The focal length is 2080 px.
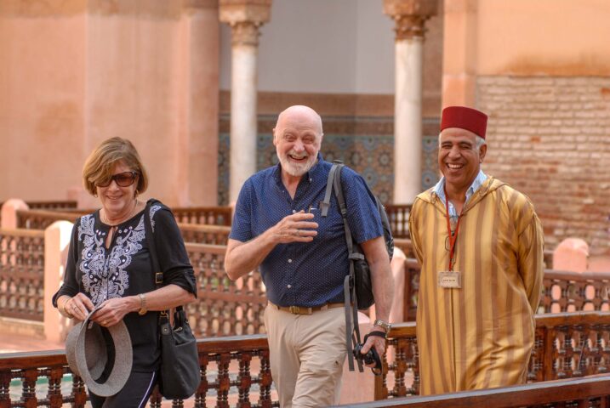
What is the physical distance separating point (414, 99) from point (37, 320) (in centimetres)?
903

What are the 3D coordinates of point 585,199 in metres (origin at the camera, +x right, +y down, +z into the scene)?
(3.00, -0.05, 22.23)

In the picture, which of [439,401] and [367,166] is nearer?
[439,401]

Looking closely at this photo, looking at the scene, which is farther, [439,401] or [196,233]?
[196,233]

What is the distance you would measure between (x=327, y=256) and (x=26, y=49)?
821 inches

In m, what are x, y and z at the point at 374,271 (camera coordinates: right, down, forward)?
(0.23, 0.23, 6.99)

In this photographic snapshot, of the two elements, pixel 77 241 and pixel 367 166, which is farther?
pixel 367 166

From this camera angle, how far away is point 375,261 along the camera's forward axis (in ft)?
23.0

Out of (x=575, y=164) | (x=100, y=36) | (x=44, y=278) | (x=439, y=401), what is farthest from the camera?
(x=100, y=36)

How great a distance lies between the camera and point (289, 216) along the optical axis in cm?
676

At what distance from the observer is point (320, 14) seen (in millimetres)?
29828

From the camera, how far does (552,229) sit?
74.2ft

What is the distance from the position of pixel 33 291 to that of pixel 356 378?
7847 mm

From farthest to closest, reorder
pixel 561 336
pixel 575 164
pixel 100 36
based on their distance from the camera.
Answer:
1. pixel 100 36
2. pixel 575 164
3. pixel 561 336

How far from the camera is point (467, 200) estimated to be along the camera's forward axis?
6.74 meters

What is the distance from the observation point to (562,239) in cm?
2244

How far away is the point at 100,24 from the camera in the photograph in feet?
88.1

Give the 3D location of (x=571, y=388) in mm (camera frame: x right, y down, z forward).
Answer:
(863, 600, 6734)

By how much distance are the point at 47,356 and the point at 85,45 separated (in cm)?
1924

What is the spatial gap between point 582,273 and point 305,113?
5834mm

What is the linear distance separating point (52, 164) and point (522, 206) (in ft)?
68.6

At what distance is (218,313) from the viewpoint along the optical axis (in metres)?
15.8

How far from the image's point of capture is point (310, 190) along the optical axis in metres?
7.05
